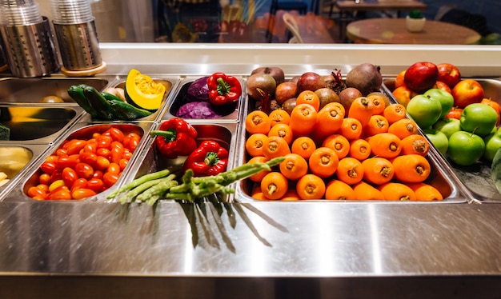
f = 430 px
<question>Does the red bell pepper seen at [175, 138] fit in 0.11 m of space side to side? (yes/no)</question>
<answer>yes</answer>
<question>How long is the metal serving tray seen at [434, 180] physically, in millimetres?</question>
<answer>~355 mm</answer>
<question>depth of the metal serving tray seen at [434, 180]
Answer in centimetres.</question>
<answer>~71.2 cm</answer>
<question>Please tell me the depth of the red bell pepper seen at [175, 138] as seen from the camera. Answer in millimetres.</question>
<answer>~789 mm</answer>
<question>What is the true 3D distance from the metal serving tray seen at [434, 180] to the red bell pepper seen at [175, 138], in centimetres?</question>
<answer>~45.2 cm</answer>
